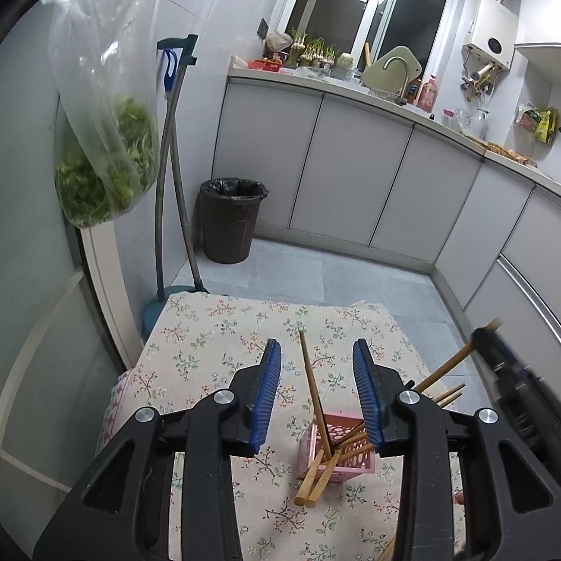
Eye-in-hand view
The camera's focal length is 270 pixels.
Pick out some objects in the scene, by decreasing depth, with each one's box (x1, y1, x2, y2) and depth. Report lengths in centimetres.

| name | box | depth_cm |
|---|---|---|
| pink soap bottle | [417, 75, 438, 113] | 128.7 |
| black trash can | [200, 178, 268, 264] | 90.7 |
| pink plastic basket | [299, 413, 375, 482] | 30.5 |

